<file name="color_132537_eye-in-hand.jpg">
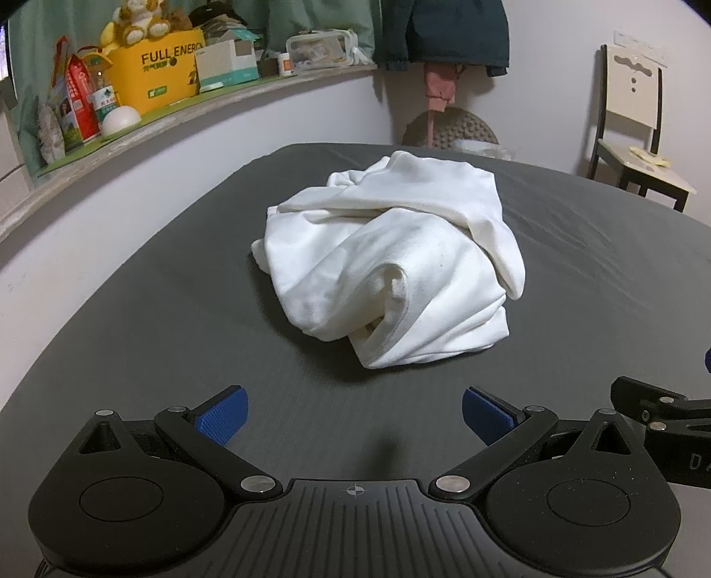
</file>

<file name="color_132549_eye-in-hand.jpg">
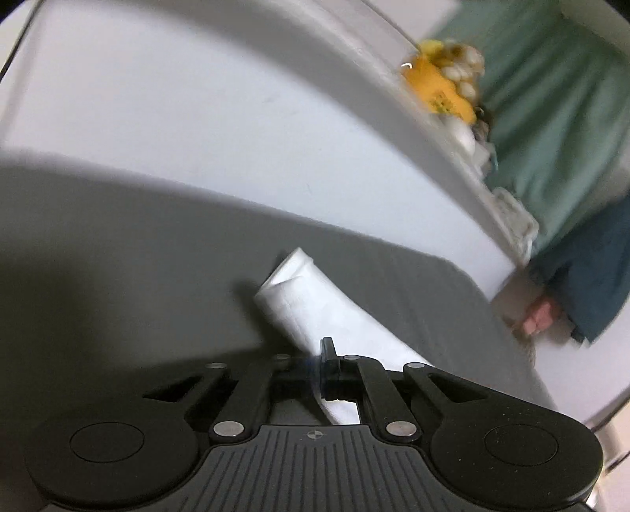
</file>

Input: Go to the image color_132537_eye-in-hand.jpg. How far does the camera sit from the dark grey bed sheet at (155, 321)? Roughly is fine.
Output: 31cm
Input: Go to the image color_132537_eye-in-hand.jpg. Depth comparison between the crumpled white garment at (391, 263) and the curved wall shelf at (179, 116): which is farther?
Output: the curved wall shelf
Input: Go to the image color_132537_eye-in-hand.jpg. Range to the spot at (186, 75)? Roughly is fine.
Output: 74cm
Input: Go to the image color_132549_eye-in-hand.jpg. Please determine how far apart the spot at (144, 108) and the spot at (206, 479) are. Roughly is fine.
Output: 20cm
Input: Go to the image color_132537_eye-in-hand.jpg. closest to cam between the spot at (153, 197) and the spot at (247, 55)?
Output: the spot at (153, 197)
